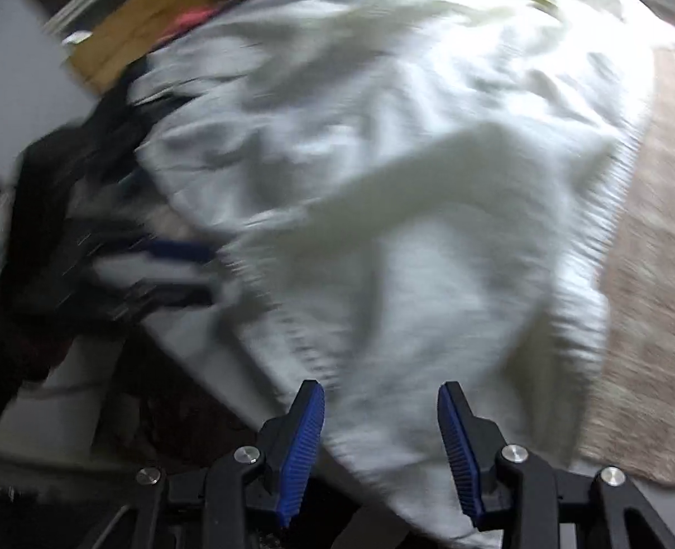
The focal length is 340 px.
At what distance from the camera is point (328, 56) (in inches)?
11.15

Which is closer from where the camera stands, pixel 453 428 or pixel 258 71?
pixel 453 428

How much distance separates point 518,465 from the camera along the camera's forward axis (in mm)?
64

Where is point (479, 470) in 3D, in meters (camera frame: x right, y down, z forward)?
(0.033, 0.047, 0.067)

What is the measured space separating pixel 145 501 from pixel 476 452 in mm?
85

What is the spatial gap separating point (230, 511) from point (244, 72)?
39.4cm

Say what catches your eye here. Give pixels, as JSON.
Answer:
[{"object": "white garment", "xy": [407, 179]}]

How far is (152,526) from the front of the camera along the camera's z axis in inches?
2.06

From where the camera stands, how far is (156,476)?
6.9 centimetres

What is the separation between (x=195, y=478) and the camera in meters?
0.07

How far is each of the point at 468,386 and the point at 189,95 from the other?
0.42m

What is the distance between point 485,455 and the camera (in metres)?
0.07

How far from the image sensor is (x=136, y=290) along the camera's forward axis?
0.474 feet

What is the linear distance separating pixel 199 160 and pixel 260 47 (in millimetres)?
154

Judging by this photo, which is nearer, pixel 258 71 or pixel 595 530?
pixel 595 530

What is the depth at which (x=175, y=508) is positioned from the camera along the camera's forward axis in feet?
0.21

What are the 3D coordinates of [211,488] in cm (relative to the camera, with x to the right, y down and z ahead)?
(-3.1, 4.8, 6.5)

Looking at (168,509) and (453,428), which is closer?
(168,509)
